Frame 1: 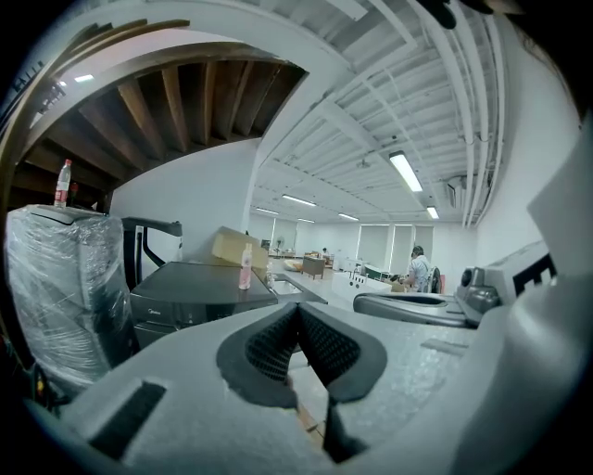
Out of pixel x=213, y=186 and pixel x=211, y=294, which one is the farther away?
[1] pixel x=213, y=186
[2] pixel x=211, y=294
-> [1] pixel x=213, y=186
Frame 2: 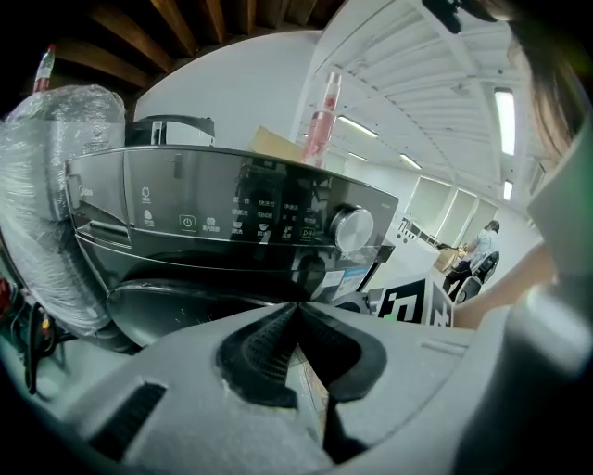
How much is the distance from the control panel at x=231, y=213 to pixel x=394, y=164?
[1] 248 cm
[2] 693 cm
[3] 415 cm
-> [2] 693 cm
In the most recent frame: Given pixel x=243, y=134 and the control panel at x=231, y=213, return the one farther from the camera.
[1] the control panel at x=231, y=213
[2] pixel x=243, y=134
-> [2] pixel x=243, y=134
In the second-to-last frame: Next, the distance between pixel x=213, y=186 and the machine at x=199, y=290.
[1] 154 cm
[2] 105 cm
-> [1] 154 cm
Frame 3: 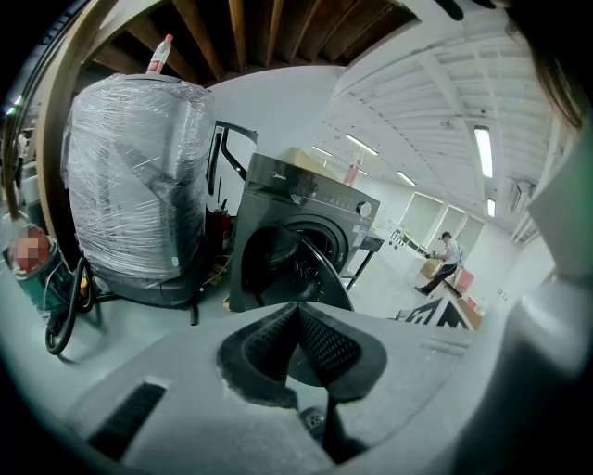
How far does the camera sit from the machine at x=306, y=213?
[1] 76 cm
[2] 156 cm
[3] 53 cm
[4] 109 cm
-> [3] 53 cm
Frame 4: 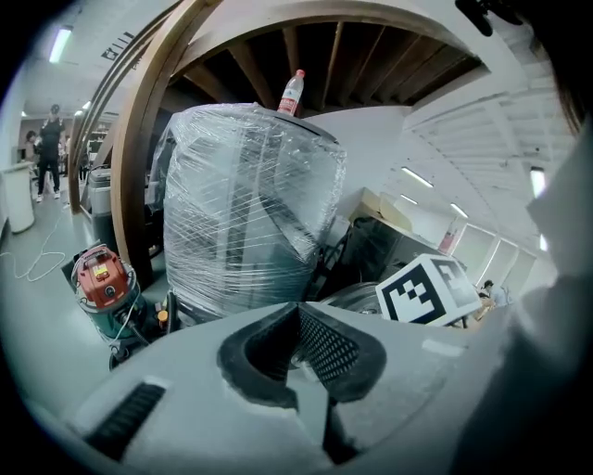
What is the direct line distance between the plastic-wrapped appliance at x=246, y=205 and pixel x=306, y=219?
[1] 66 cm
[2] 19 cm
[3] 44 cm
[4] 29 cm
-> [2] 19 cm
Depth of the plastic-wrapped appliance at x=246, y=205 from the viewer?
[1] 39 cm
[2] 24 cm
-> [1] 39 cm
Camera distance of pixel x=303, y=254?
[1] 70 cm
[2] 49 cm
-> [2] 49 cm
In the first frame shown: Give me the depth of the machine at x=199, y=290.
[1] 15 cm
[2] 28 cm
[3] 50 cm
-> [3] 50 cm
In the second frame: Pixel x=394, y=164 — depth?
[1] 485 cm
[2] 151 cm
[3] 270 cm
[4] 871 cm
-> [1] 485 cm
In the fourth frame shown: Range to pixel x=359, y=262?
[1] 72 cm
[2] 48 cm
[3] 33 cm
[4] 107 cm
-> [1] 72 cm
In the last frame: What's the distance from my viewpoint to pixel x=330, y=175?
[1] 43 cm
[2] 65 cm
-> [1] 43 cm
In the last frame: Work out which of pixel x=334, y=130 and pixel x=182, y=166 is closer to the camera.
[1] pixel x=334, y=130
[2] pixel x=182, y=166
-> [2] pixel x=182, y=166
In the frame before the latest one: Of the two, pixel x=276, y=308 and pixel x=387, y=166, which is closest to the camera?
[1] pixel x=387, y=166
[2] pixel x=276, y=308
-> [2] pixel x=276, y=308
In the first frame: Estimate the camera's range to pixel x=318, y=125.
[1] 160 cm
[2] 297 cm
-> [1] 160 cm
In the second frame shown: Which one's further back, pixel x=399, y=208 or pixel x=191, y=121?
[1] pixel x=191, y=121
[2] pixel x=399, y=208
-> [2] pixel x=399, y=208
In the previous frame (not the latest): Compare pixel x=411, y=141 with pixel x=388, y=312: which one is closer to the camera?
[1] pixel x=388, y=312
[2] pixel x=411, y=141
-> [1] pixel x=388, y=312
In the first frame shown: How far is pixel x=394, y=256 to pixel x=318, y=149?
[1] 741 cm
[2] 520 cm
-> [2] 520 cm
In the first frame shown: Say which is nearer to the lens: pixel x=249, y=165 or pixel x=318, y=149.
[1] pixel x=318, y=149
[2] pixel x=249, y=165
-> [2] pixel x=249, y=165
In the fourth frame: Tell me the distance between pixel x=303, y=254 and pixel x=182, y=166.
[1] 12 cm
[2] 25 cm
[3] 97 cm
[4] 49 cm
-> [4] 49 cm
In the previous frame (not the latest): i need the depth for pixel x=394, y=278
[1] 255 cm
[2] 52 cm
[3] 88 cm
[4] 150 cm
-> [1] 255 cm
